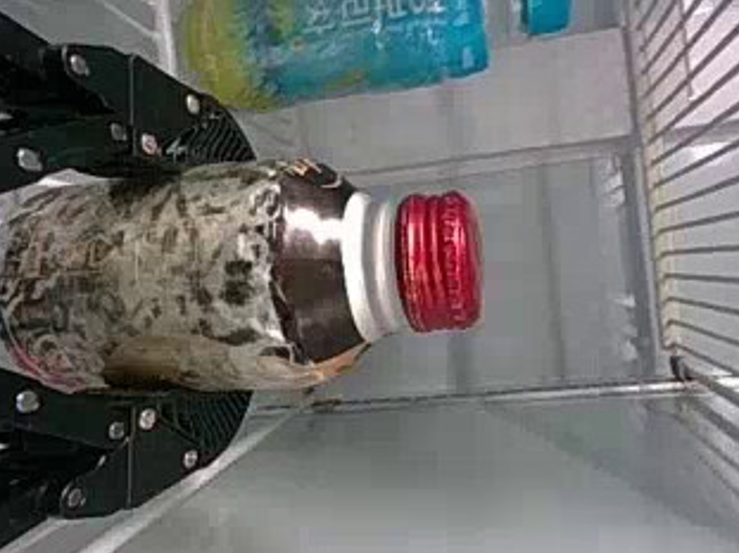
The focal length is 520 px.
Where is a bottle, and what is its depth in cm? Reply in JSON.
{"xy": [212, 281], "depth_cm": 13.1}
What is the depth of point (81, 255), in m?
0.14
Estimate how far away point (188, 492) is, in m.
0.25
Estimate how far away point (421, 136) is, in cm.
41.9
